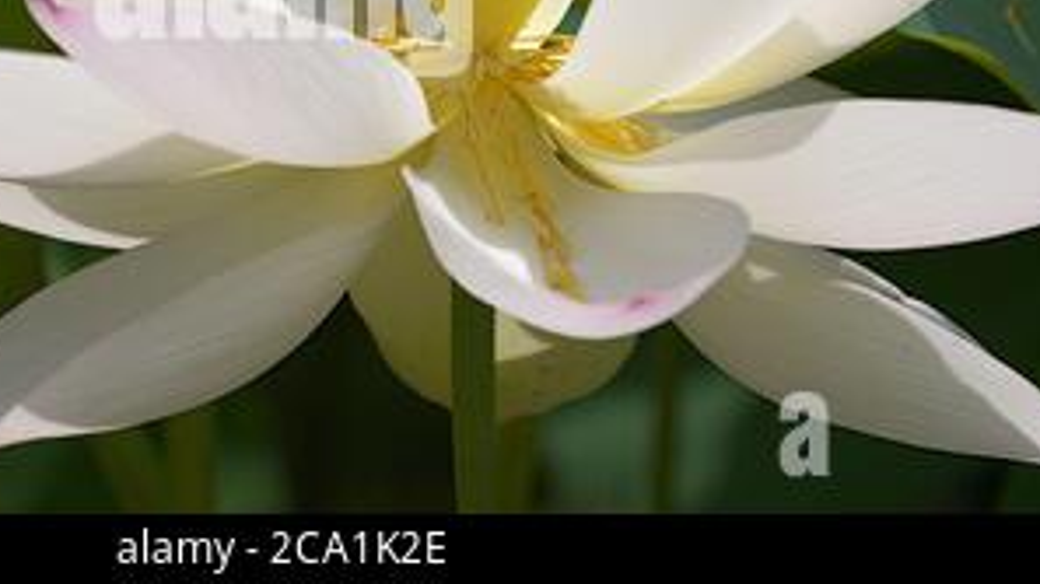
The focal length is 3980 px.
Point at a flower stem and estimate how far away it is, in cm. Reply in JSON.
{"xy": [474, 403], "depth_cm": 56.1}
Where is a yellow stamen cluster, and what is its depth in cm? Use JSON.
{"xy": [512, 173], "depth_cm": 56.6}
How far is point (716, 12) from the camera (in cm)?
54.5
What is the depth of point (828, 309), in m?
0.564
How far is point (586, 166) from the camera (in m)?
0.570
